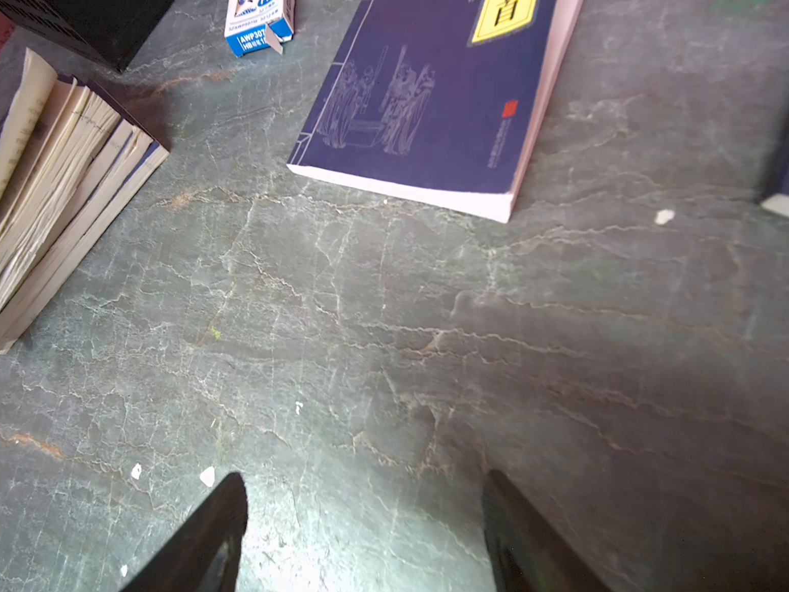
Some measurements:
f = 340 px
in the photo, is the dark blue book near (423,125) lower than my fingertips no
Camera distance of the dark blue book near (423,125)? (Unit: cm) 18.0 cm
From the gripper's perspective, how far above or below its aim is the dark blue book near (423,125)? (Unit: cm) 8.4 cm up
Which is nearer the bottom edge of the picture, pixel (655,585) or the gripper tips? pixel (655,585)
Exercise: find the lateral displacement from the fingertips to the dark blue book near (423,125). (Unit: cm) 3.1 cm right
